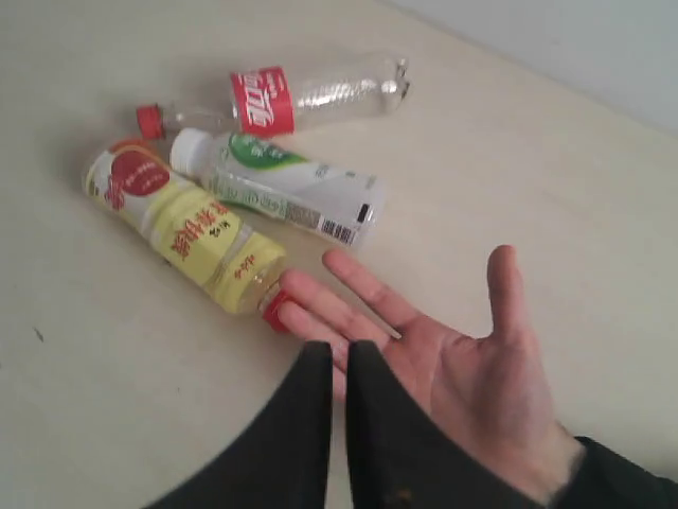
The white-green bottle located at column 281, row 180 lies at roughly 15.5 in from the camera.
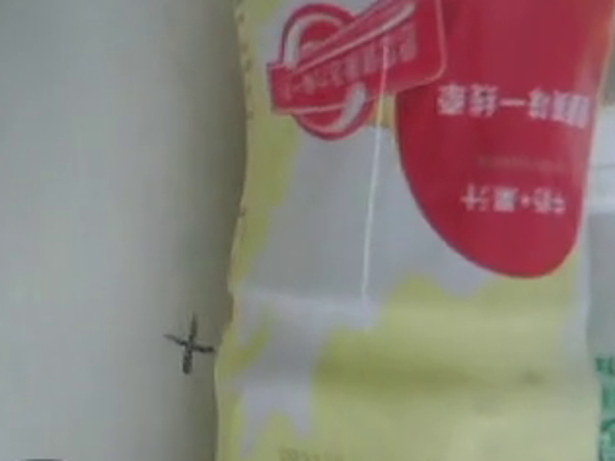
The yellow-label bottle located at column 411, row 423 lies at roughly 4.8 in from the camera.
